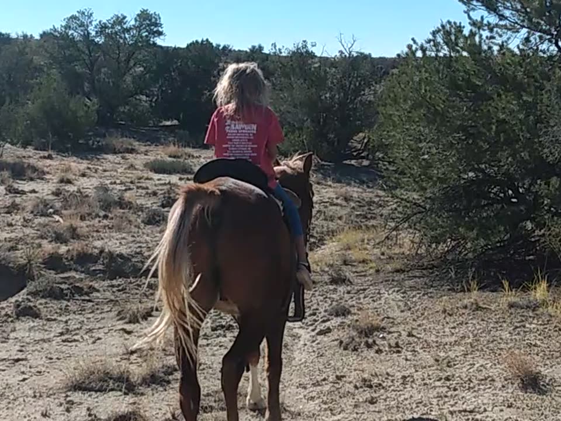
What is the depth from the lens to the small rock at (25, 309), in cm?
942.2
